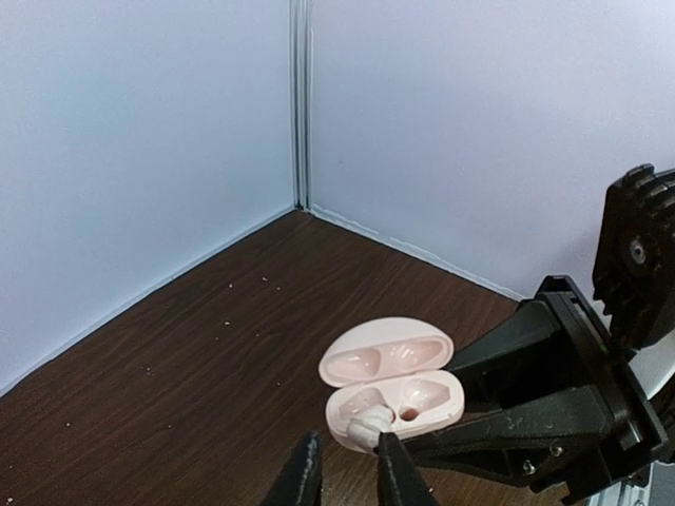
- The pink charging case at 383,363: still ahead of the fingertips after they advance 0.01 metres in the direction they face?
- Yes.
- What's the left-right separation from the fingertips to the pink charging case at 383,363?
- For the pink charging case at 383,363: 1.1 centimetres right.
